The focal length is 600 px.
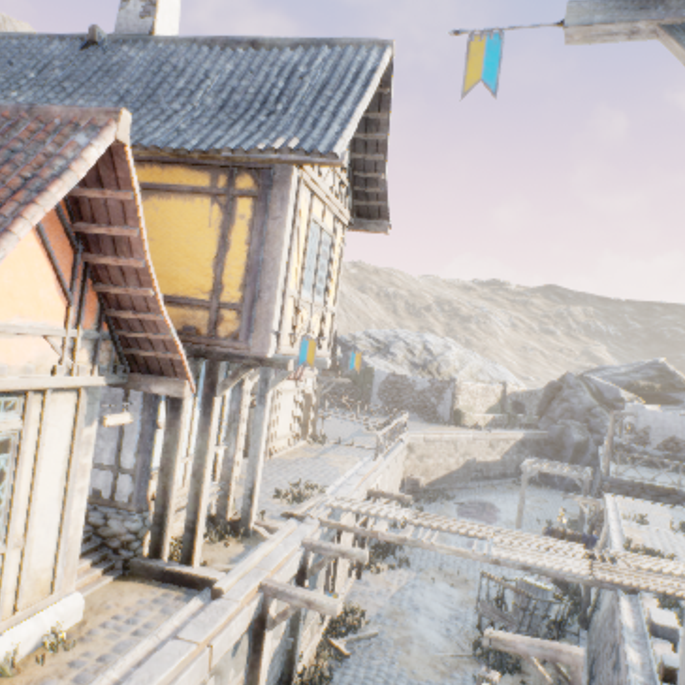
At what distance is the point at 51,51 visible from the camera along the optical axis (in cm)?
1230

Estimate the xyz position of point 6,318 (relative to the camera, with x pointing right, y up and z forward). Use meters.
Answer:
(-3.56, 0.25, 6.41)

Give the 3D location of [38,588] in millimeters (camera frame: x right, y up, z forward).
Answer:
(-3877, -3129, 7757)

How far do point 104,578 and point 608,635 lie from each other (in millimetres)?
10795

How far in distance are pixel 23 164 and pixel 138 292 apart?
211cm

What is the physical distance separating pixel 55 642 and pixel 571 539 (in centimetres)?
1433

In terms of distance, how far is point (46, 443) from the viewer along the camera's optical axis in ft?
24.8

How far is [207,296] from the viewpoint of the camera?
9616mm

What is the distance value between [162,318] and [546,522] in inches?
1103

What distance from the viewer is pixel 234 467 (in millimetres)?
13082

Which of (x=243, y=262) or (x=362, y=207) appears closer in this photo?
(x=243, y=262)

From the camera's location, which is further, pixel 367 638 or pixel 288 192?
pixel 367 638

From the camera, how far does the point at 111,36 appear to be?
1244cm

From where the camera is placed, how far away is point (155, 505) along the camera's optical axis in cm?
1037

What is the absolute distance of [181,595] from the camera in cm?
966

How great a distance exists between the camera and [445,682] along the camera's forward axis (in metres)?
14.3

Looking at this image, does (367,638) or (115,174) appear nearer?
(115,174)

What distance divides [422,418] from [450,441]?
583cm

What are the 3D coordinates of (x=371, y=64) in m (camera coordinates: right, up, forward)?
(0.53, 5.01, 10.79)

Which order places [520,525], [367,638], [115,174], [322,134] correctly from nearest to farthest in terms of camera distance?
1. [115,174]
2. [322,134]
3. [367,638]
4. [520,525]

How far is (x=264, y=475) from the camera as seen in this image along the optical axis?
1886cm

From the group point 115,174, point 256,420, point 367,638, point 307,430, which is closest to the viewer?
point 115,174

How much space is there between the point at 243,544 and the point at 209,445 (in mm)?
3208
